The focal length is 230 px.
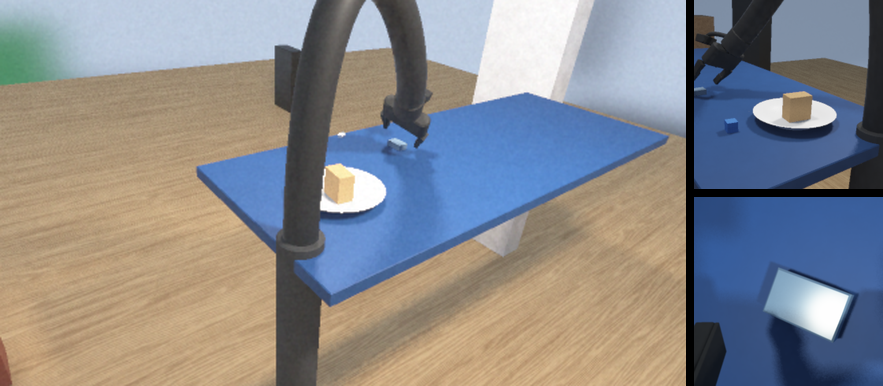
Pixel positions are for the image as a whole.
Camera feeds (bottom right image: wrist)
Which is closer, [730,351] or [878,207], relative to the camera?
[878,207]

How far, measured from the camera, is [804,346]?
0.15 meters

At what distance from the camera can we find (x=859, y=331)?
0.468 feet

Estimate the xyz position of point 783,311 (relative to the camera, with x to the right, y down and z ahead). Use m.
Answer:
(-0.003, 0.012, 0.142)

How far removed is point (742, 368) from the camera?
0.17 meters

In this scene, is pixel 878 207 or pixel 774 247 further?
pixel 774 247

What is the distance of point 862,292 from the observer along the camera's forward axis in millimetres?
143

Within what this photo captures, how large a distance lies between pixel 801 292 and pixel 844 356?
1.93 inches

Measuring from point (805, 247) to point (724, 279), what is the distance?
0.218 ft

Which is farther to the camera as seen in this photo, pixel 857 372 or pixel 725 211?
pixel 725 211

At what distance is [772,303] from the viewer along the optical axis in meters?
0.14

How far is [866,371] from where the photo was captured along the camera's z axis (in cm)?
14.0

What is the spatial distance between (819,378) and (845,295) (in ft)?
0.19

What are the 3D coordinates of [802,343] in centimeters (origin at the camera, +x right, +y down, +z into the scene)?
(1.0, 3.5, 15.5)

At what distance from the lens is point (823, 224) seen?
0.15m

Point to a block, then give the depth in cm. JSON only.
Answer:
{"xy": [808, 304], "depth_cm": 13.7}

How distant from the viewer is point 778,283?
0.14 meters

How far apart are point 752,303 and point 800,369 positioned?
0.06 m
